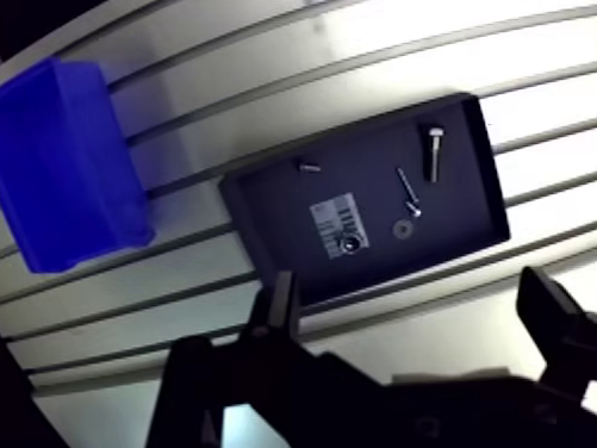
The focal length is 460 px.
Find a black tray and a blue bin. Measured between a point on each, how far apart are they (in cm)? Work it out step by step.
Black tray: at (273, 193), depth ~ 37.1 cm
Blue bin: at (42, 122), depth ~ 34.7 cm
Difference across the image ~ 22.5 cm
Depth difference = 37.1 - 34.7 = 2.4 cm
Straight-line distance = sqrt(difference across the image**2 + depth difference**2) = sqrt(22.5**2 + 2.4**2) = 22.6 cm
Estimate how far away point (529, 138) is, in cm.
36.5
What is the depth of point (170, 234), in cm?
39.2
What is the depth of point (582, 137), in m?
0.359
